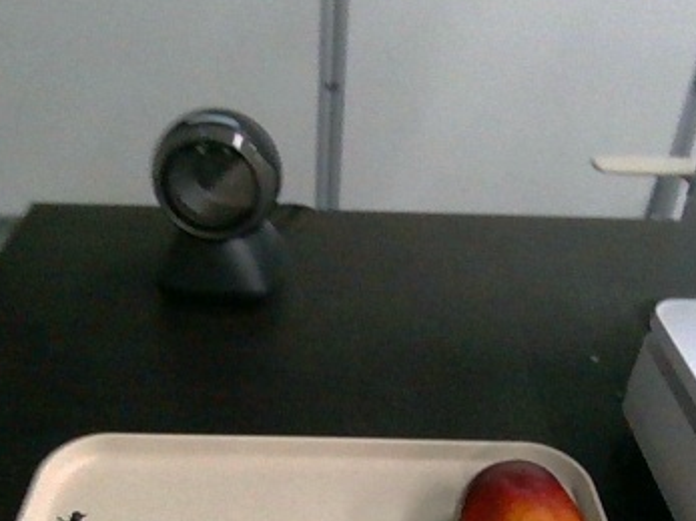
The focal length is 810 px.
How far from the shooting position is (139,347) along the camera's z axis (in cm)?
53.3

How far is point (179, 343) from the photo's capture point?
0.539m

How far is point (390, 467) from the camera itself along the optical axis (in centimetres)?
44.3

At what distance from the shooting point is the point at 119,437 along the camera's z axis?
442 millimetres

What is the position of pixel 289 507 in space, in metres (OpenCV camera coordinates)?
(-0.031, 0.131, 0.416)

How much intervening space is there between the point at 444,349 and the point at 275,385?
12.1 cm

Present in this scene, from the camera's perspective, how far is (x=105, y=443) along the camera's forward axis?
0.441 m

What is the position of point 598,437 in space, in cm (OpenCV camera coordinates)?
(14.9, 10.6, 47.3)

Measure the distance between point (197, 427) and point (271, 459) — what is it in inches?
2.11

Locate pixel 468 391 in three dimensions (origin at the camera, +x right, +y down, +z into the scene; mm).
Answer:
(76, 84, 510)

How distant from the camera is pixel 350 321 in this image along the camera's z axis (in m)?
0.573

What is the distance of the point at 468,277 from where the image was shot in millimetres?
637

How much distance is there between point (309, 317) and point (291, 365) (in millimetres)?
58

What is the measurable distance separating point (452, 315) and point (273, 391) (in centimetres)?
15.6

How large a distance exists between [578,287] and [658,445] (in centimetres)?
23.2

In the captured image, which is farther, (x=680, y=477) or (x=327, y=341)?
(x=327, y=341)

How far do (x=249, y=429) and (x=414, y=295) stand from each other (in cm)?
18.9

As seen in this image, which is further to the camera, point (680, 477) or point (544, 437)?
point (544, 437)

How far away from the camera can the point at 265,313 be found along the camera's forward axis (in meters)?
0.576

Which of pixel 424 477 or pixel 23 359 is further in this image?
pixel 23 359

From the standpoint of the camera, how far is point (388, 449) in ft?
1.474
